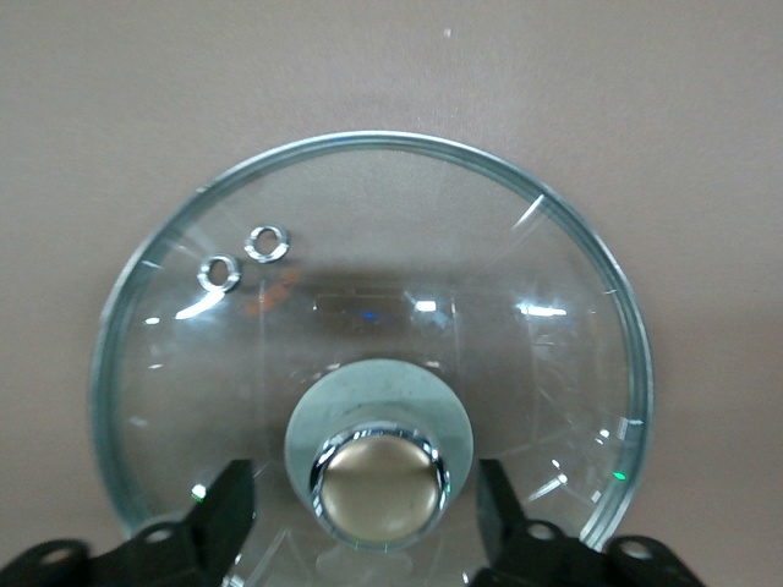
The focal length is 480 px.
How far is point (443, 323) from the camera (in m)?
0.203
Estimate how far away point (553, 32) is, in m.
0.187
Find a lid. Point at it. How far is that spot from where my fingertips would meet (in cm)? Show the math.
Where the fingertips would meet: pixel (365, 478), depth ≈ 16.4 cm
Lid: pixel (395, 272), depth ≈ 19.8 cm
Ahead = object depth − fingertip depth = 19.8 − 16.4 = 3.4 cm
Right of the fingertips ≈ 1.0 cm
Down from the fingertips ≈ -7.3 cm
Distance = √(ahead² + right² + down²) = √(3.4² + 1.0² + (-7.3)²) = 8.1 cm
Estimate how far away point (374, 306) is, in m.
0.200
